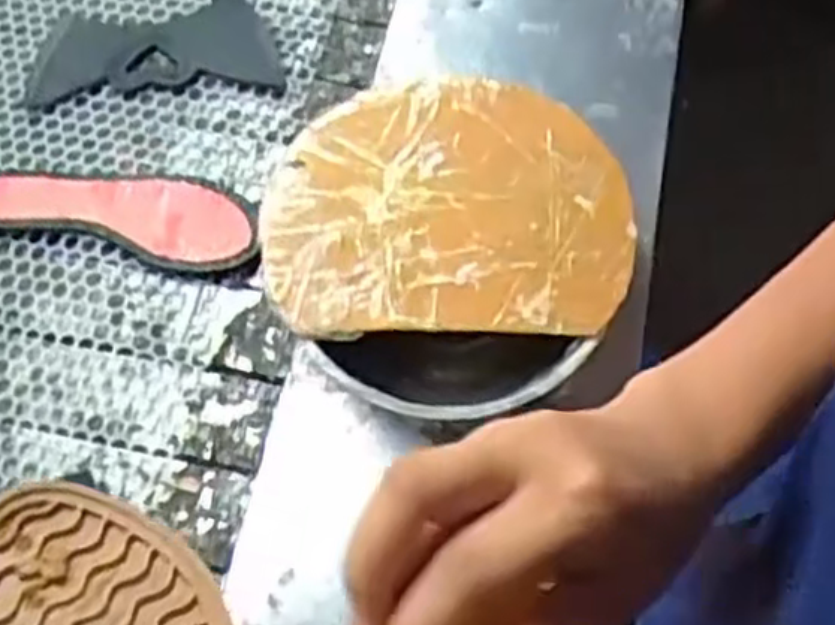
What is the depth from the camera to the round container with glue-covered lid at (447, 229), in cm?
69.3
